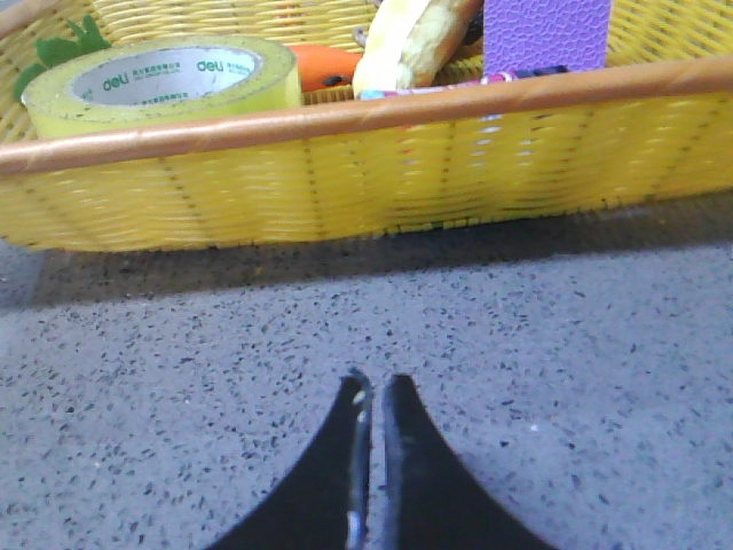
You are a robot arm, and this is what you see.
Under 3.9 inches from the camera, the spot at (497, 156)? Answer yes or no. no
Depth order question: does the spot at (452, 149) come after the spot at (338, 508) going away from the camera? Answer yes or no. yes
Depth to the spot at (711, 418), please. The spot at (711, 418) sits about 6.2 inches away.
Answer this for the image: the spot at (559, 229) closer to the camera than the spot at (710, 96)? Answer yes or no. no
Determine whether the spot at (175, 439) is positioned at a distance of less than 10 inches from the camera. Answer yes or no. yes
